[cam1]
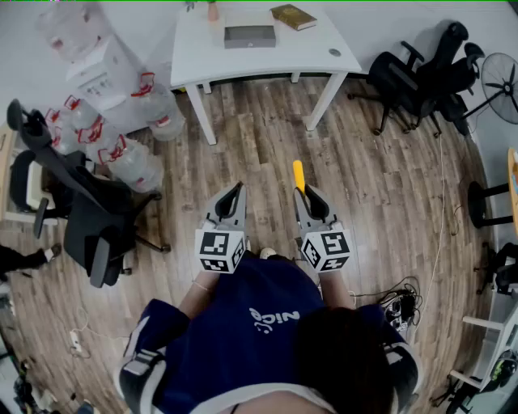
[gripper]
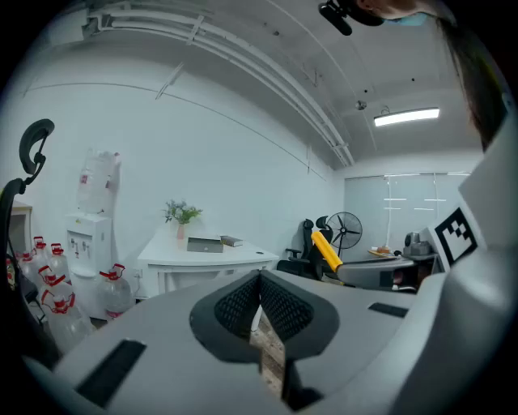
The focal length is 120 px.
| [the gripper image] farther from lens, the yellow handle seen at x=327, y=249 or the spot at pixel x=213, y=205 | the spot at pixel x=213, y=205 |
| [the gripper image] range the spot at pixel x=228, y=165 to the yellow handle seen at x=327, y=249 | 4.5 ft |
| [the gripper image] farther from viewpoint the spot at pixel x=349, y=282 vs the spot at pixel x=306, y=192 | the spot at pixel x=306, y=192 |
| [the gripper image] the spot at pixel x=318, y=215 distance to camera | 8.3 ft |
